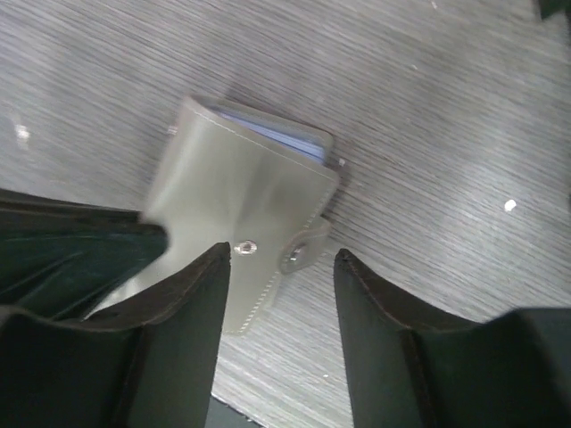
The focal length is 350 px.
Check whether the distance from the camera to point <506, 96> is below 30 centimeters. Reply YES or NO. YES.
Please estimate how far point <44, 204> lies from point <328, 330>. 14.9 centimeters.
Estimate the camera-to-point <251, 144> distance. 14.3 centimeters.
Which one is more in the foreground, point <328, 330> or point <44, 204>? Point <44, 204>.
